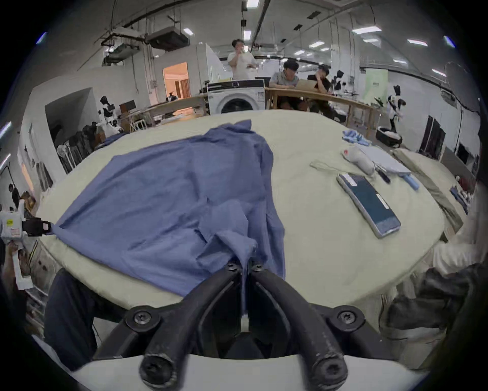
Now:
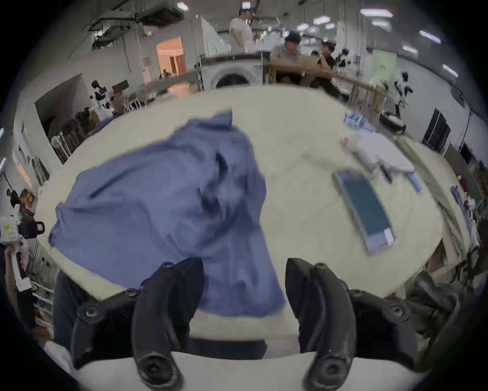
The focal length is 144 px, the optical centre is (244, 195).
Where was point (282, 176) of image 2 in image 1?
[293, 180]
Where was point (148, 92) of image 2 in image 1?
[154, 114]
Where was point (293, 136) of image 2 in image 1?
[298, 150]
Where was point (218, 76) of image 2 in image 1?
[224, 101]
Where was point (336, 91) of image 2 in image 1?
[333, 112]
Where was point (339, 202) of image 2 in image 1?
[345, 199]
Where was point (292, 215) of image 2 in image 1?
[305, 209]
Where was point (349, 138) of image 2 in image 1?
[348, 150]
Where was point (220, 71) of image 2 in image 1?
[225, 97]
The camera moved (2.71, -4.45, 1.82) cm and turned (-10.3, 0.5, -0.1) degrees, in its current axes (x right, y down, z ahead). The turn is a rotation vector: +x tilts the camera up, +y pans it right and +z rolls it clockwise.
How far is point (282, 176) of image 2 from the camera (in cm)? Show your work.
Same point in image 1: (293, 180)
Lens distortion: small
With the camera's turn undone = (293, 180) rotated by (10.3, -0.5, 0.1) degrees = (293, 153)
Disparity in y = 153 − 176 = -23 px
Pixels from centre = 153 − 195 = -42 px
Depth = (focal length × move down − pixels from centre × move ahead) ÷ disparity = (144 × (-4.45) − (-42) × 1.82) ÷ (-23) = (-640.8 − (-76.44)) ÷ (-23) = -564.36 ÷ (-23) = 24.5 cm
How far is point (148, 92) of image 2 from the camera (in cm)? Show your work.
Same point in image 1: (154, 114)
Lens distortion: too large to triangulate
Estimated depth ≈ 114.4 cm
